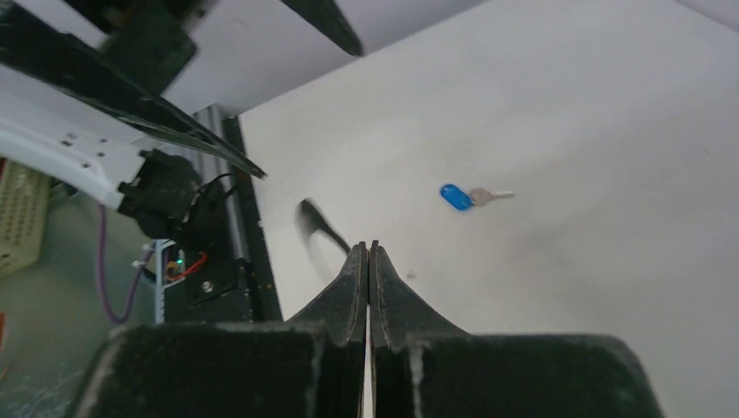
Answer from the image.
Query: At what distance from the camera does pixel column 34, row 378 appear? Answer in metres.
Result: 0.481 metres.
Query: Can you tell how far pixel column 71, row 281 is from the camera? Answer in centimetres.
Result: 56.1 centimetres.
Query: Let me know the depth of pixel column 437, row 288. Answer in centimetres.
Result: 41.7 centimetres.
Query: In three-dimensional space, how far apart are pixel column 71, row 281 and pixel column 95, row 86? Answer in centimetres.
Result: 54.9 centimetres.
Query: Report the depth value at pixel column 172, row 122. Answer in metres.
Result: 0.180 metres.
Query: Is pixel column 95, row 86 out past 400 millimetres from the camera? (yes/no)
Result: No.
